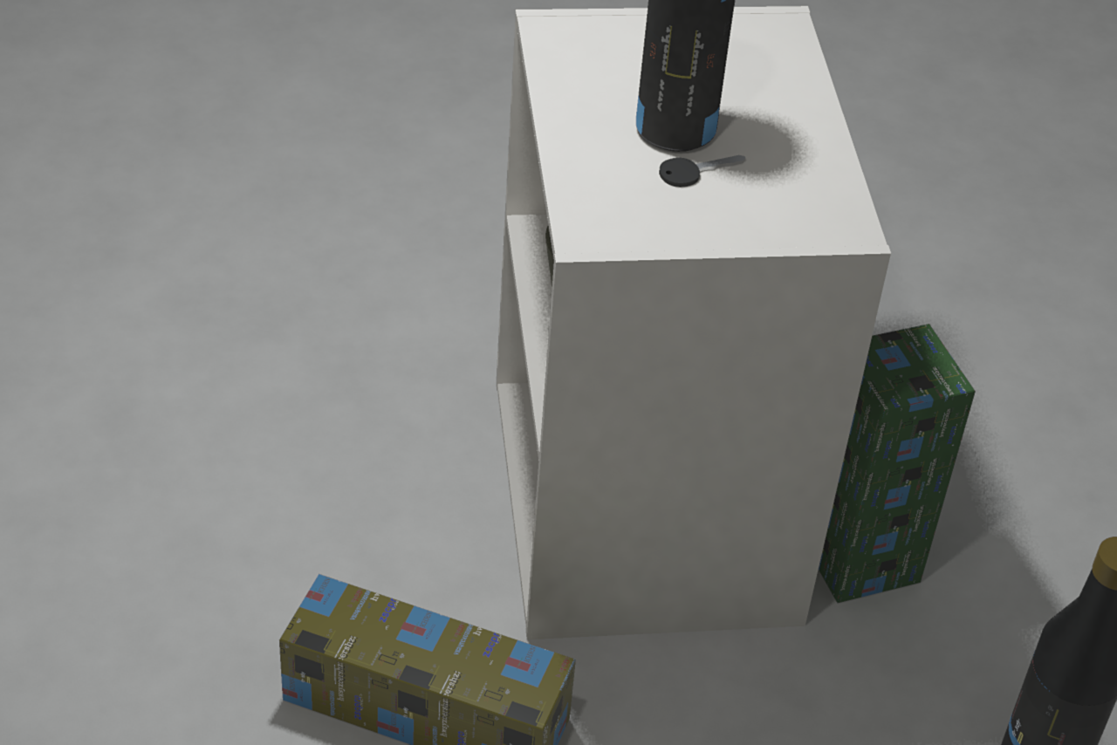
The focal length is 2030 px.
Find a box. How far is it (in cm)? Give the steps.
Position in the image: (895, 464)
Edge pixels: (845, 454), (950, 479)
Span in the image = √((950 − 845)² + (479 − 454)²) = 108 px
True span ≈ 7.9 cm
Depth = focal length × true span / span in the image = 2030 × 7.9 / 108 = 148.5 cm
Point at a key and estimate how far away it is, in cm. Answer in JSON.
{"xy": [690, 170], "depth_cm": 128.8}
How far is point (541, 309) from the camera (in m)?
1.46
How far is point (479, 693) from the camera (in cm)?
135.6
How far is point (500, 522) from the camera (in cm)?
155.7
